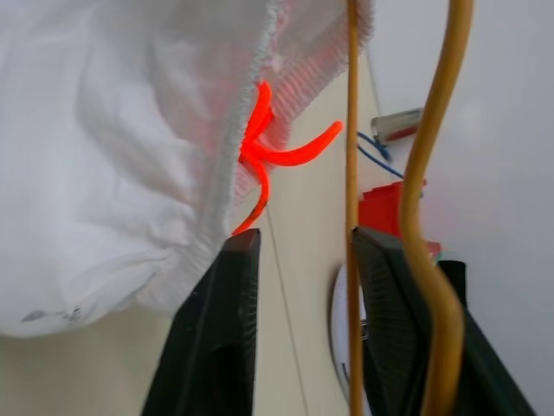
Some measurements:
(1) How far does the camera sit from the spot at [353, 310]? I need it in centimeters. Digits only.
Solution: 10
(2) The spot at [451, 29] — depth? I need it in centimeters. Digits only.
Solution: 5
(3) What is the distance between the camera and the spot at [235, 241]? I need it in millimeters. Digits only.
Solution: 84
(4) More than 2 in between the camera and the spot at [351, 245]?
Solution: Yes.
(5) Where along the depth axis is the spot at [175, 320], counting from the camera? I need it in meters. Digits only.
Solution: 0.06
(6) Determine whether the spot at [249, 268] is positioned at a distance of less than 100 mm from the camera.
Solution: Yes.
